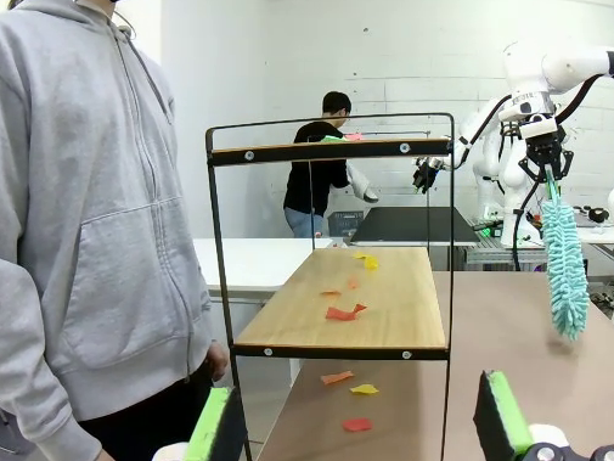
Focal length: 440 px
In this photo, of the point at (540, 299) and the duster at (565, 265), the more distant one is the point at (540, 299).
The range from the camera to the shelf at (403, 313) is 17.7 inches.
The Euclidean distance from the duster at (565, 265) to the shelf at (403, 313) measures 16.1 inches.
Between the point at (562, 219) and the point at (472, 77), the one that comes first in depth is the point at (562, 219).
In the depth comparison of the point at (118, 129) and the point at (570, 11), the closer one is the point at (118, 129).
